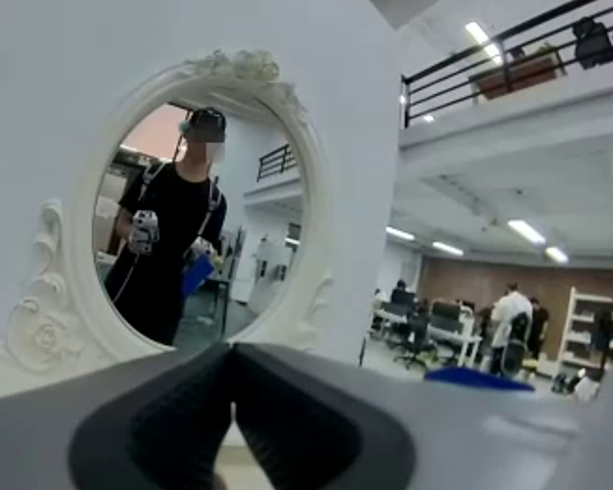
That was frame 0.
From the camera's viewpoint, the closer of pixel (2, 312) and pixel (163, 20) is pixel (2, 312).
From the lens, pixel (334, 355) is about 0.733 meters away.
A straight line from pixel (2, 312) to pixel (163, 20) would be 0.684 meters long.
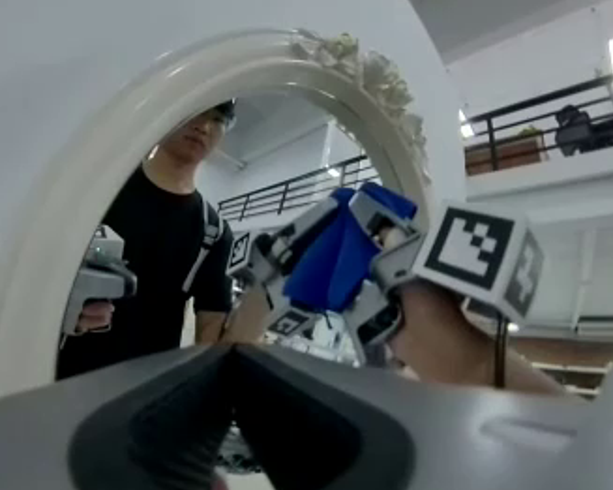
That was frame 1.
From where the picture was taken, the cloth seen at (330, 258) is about 0.335 meters away.
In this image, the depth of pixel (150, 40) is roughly 0.176 meters.
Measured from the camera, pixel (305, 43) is 0.258 meters away.
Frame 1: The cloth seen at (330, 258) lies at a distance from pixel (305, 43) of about 0.237 meters.
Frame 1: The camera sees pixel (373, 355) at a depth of 0.245 meters.
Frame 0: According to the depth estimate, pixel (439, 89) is 3.022 meters from the camera.
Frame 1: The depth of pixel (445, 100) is 0.747 meters.
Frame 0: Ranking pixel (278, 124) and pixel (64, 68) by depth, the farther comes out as pixel (278, 124).
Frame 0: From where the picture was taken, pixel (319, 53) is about 0.675 meters away.
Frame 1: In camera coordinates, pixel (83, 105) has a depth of 0.143 meters.
